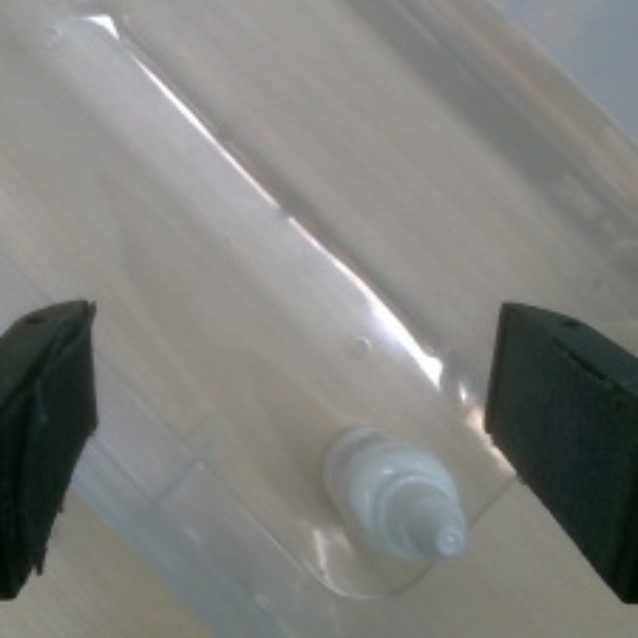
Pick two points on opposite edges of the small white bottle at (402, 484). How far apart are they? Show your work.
Physical span ≈ 3.6 cm
Edge pixels: (374, 543), (419, 452)
Span in pixels = sqrt((419 - 374)^2 + (543 - 452)^2) = 102 px
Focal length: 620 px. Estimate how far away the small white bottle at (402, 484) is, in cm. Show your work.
Depth = focal length * physical span / span in pixels = 620 * 3.6 / 102 = 21.9 cm
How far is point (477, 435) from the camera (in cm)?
22.3
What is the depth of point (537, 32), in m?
0.23
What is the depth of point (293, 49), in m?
0.23
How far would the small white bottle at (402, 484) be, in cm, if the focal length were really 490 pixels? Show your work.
Depth = focal length * physical span / span in pixels = 490 * 3.6 / 102 = 17.3 cm
